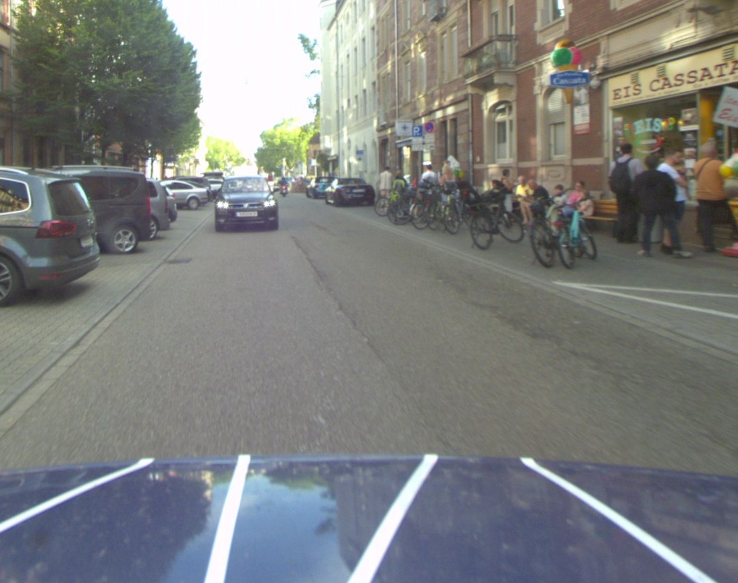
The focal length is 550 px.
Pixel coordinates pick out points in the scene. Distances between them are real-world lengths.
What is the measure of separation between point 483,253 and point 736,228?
376 centimetres

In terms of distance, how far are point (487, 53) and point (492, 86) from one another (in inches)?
49.8

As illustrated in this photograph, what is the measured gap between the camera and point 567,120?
14648 mm

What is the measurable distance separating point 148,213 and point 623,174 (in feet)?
30.4

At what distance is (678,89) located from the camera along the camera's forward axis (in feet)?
36.7

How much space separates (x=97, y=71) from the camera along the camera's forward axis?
21969 mm

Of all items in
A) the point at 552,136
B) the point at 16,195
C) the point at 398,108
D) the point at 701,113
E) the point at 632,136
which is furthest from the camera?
the point at 398,108

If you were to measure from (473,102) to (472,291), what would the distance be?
45.3ft

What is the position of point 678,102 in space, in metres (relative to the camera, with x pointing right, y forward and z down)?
(5.56, 11.28, -3.63)

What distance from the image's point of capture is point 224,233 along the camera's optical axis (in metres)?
15.6

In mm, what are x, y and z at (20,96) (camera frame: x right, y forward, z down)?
(-15577, 20934, -8477)

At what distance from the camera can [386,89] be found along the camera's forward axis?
1225 inches

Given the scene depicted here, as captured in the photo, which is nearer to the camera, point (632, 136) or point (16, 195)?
point (16, 195)

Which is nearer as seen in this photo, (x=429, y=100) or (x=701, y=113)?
(x=701, y=113)

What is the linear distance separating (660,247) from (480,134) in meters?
9.39

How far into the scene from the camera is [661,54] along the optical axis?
11.5m

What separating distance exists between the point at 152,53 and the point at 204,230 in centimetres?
987

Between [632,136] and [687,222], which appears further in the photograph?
[632,136]

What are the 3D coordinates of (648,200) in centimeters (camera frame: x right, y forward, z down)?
(429, 996, -157)

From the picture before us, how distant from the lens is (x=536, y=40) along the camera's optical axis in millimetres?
15684

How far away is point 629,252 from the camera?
1169 cm

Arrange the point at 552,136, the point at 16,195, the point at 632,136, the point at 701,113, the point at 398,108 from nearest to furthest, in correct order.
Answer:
1. the point at 16,195
2. the point at 701,113
3. the point at 632,136
4. the point at 552,136
5. the point at 398,108

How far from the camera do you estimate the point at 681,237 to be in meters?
9.92
